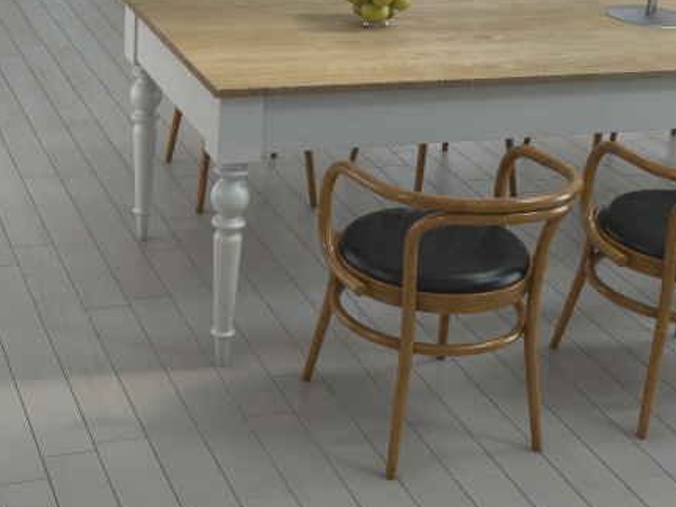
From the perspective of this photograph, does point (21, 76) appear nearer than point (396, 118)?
No

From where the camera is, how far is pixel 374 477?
328 cm

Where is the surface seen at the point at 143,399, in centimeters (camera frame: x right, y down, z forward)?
(-49, 37, 353)

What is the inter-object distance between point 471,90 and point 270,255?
106 cm

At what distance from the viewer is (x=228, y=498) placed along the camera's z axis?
3.16 meters

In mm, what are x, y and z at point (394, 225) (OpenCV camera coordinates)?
(138, -70, 3428)

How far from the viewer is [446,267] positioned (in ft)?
10.6

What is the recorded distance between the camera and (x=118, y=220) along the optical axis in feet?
15.0

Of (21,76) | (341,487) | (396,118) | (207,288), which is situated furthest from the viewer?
(21,76)

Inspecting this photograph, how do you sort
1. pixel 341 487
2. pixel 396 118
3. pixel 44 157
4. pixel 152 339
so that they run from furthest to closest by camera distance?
1. pixel 44 157
2. pixel 152 339
3. pixel 396 118
4. pixel 341 487

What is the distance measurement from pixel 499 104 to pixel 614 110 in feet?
1.18

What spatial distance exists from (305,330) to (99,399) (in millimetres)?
691

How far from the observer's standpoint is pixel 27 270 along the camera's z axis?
4.17 m

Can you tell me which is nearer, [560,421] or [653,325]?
[560,421]

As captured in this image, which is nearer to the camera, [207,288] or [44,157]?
[207,288]

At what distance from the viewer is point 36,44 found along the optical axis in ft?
21.0

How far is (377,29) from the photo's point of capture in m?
3.95

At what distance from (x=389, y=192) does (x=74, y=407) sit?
3.36ft

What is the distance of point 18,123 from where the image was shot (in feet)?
17.6

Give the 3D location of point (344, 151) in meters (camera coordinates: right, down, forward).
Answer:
(0.02, -0.39, 5.36)

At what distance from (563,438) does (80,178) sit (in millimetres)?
2145

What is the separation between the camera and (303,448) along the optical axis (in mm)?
3380

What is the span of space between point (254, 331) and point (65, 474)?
0.88 m
